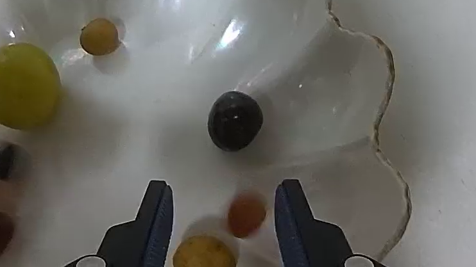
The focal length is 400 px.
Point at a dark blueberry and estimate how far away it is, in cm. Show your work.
Position in the image: (233, 123)
Endpoints: (217, 146), (250, 96)
Size in pixels = sqrt((250 - 217)^2 + (146 - 96)^2) = 60 px
Actual size ≈ 3.0 cm
Depth = focal length * actual size / size in pixels = 400 * 3.0 / 60 = 20.0 cm
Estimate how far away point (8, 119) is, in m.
0.194
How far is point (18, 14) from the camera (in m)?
0.226
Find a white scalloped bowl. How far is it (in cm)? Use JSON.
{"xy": [212, 13], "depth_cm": 21.8}
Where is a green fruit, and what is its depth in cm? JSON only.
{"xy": [19, 82], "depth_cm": 18.8}
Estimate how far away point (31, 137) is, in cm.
21.3
